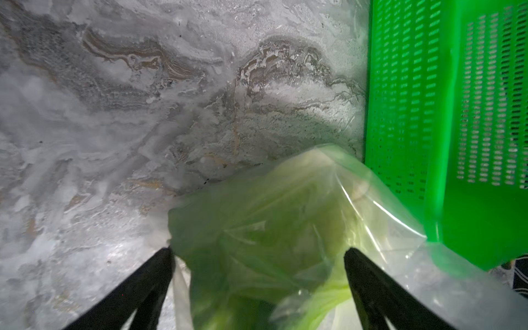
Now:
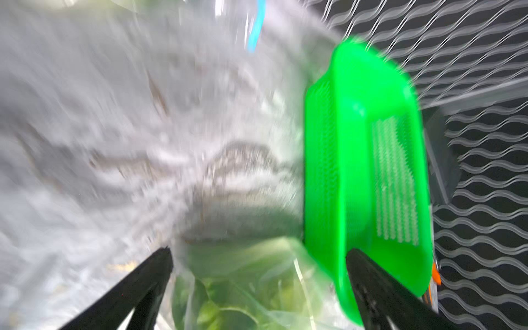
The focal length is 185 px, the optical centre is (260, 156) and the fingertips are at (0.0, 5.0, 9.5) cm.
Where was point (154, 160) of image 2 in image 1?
[169, 50]
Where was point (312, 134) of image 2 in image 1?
[383, 29]
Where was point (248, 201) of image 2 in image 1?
[294, 119]
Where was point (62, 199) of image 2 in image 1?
[57, 90]
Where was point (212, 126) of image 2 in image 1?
[244, 9]
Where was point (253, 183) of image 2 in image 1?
[300, 95]
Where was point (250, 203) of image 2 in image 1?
[296, 121]
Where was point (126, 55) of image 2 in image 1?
out of view
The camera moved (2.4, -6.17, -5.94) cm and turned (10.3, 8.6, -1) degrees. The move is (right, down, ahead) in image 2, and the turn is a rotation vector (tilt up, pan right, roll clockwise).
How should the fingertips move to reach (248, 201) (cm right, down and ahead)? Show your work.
Same point in image 1: (294, 119)
Lens distortion: small, but non-square pixels can throw off triangulation
Depth ~ 27.0 cm
Right of the camera ~ -1.7 cm
Down from the camera ~ 6.3 cm
Offset = (right, down, depth) - fingertips = (-1.7, 6.3, 27.0) - (0.0, 5.0, 9.5) = (-1.7, 1.3, 17.5) cm
If I closed now, would that point be between the fingertips? no
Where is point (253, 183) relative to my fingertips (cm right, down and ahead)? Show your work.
Same point in image 1: (300, 95)
Lens distortion: small, but non-square pixels can throw off triangulation
Depth ~ 27.6 cm
Right of the camera ~ -1.1 cm
Down from the camera ~ 3.7 cm
Offset = (right, down, depth) - fingertips = (-1.1, 3.7, 27.6) - (0.0, 5.0, 9.5) = (-1.1, -1.3, 18.1) cm
If I closed now, would that point be between the fingertips? no
